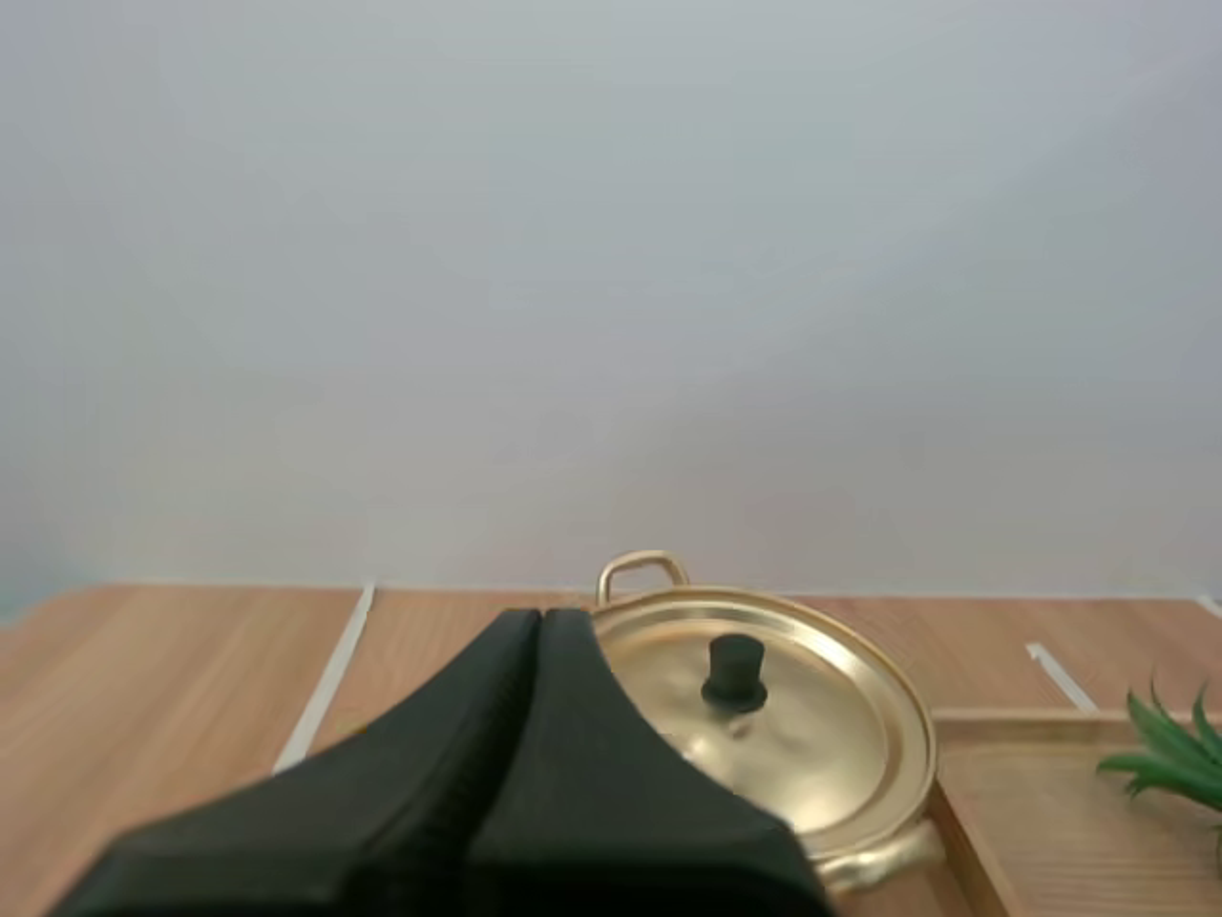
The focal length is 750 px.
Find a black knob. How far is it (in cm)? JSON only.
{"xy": [732, 688], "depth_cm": 31.0}
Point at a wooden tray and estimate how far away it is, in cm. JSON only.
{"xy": [1045, 839], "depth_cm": 33.7}
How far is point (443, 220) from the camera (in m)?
0.43
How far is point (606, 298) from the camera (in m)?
0.46
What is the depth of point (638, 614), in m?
0.38
